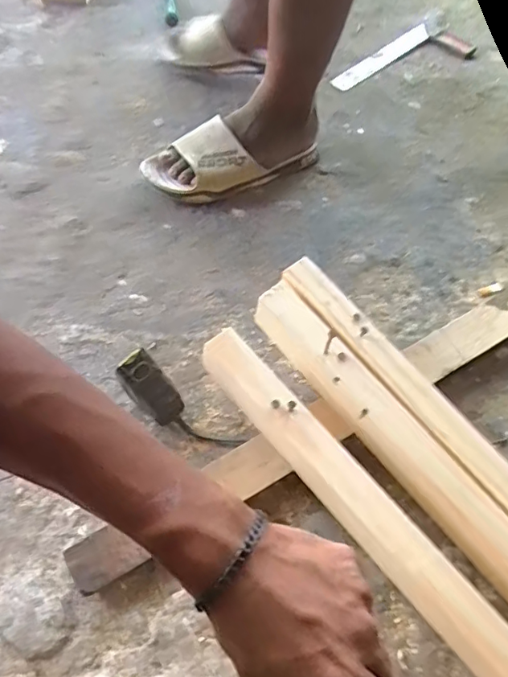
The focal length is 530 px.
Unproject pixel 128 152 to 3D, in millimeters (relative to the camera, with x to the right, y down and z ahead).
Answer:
(-194, -286, 819)

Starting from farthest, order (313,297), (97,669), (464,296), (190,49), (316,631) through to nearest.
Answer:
(190,49) → (464,296) → (313,297) → (97,669) → (316,631)

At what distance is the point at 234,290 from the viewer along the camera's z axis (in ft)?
2.296

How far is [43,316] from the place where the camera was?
2.149ft

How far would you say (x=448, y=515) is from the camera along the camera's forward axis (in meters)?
0.509

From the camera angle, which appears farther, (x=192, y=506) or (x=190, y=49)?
(x=190, y=49)

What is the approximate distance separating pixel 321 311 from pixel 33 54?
2.629ft

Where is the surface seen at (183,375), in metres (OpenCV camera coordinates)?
(-0.084, 0.045, 0.632)

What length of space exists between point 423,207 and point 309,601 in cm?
66.8

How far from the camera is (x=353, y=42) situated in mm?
1095

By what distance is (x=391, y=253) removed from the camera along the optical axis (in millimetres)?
755

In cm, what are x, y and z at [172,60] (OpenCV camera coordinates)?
(-14.1, -48.1, 92.3)

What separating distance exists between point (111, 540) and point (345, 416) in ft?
0.845

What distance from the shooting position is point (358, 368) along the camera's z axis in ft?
1.790

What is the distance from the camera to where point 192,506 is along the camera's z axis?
0.289 meters

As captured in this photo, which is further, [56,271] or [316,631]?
[56,271]

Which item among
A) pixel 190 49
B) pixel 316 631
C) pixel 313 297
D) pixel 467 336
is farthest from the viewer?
pixel 190 49

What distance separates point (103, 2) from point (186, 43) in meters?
0.340

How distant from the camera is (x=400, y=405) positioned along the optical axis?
533mm

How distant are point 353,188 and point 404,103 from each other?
26.1 centimetres

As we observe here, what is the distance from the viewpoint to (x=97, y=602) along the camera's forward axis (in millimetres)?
490

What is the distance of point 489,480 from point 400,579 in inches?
5.09

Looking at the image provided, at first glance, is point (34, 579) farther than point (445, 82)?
No
